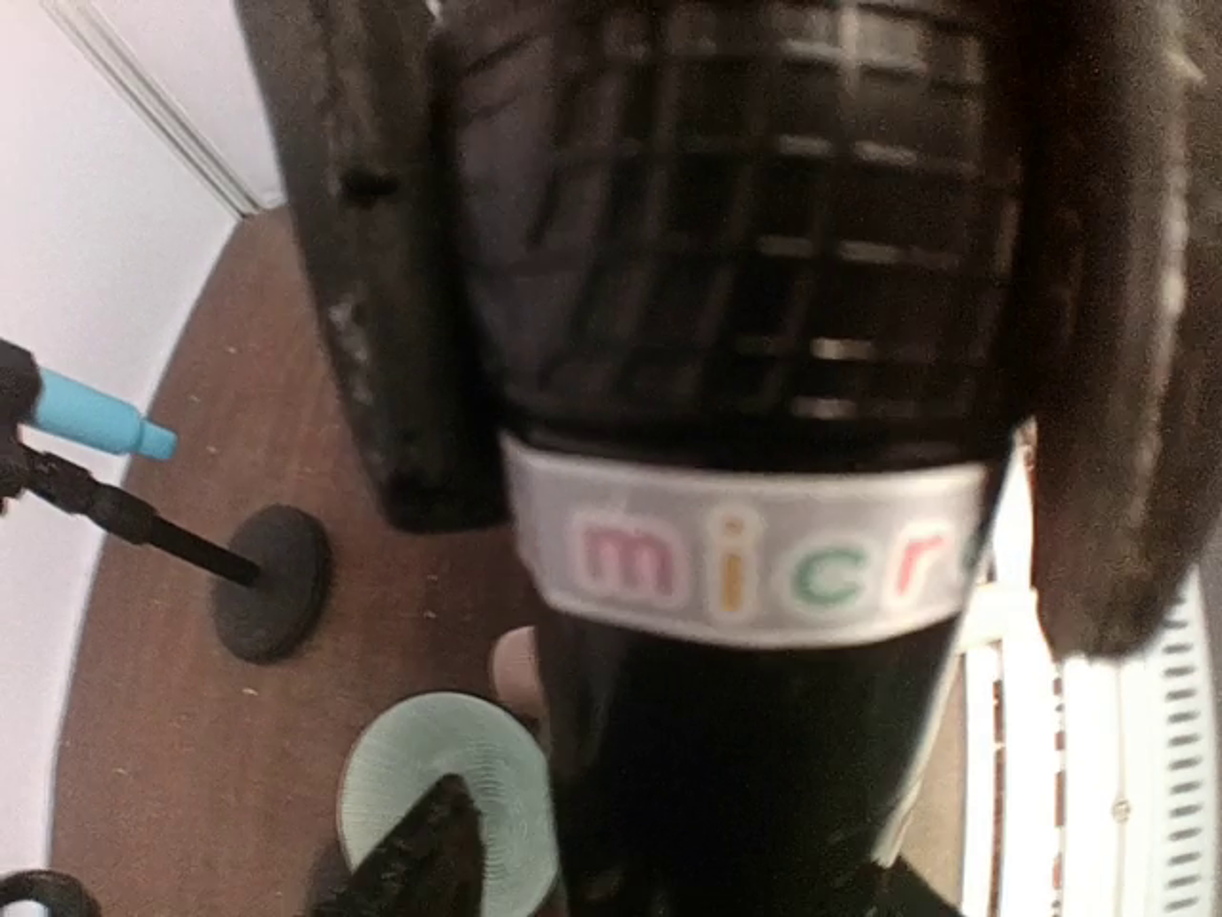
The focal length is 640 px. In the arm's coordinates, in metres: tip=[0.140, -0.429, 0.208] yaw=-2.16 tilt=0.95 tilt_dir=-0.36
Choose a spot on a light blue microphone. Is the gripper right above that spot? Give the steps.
Light blue microphone: pixel (73, 411)
Going straight down, the gripper lands at: (765, 796)
Error right in the image: about -0.310 m
Error up in the image: about 0.149 m
Image right, in the arm's axes = (cos(yaw), sin(yaw)) = (cos(-2.16), sin(-2.16)) = (-0.556, -0.831)
Image up, in the arm's axes = (-sin(yaw), cos(yaw)) = (0.831, -0.556)
Move = error right * image right + error up * image up = -0.310 * (-0.556, -0.831) + 0.149 * (0.831, -0.556) = (0.296, 0.175) m
Goal = tip + move = (0.140, -0.429) + (0.296, 0.175) = (0.436, -0.254) m
Distance to move = sqrt(0.296^2 + 0.175^2) = 0.344 m
Lined up (within 0.02 m)? 0.344 >= 0.02, so no
